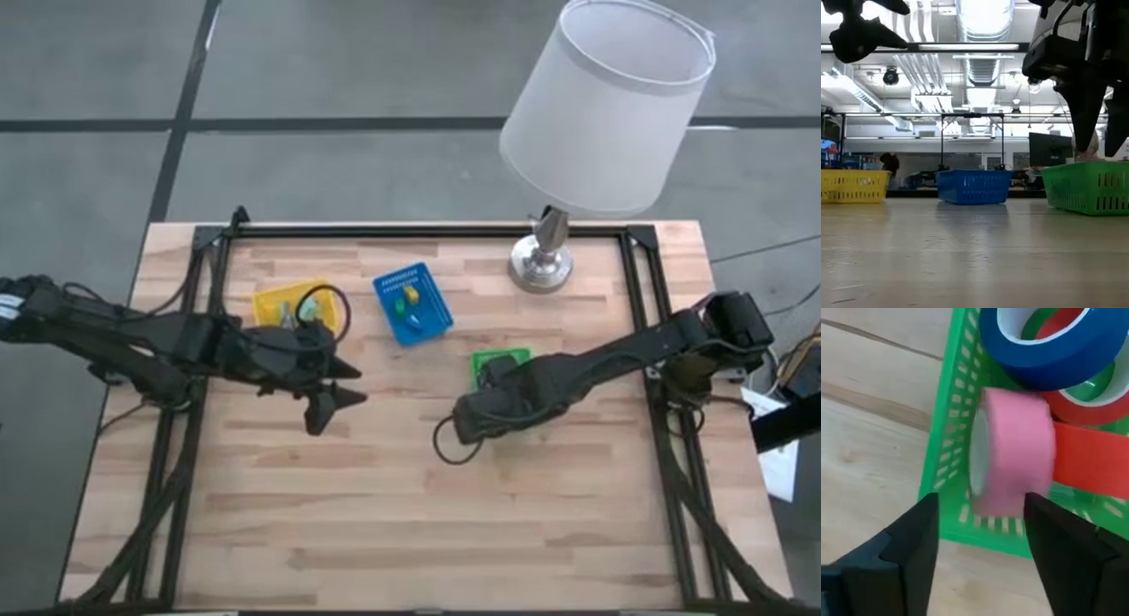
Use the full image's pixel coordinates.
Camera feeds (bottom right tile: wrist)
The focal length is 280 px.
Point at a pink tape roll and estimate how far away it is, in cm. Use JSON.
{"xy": [1010, 462], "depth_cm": 11.2}
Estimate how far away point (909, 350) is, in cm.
16.8
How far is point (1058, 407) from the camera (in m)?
0.13
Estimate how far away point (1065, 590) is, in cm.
7.5
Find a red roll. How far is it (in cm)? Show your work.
Location: (1108, 462)
Endpoints: (1098, 494), (1111, 433)
Size in pixels = √((1111 − 1098)² + (494 − 433)²) = 62 px
Actual size ≈ 2.5 cm
Depth = focal length × actual size ÷ size in pixels = 280 × 2.5 ÷ 62 = 11.3 cm
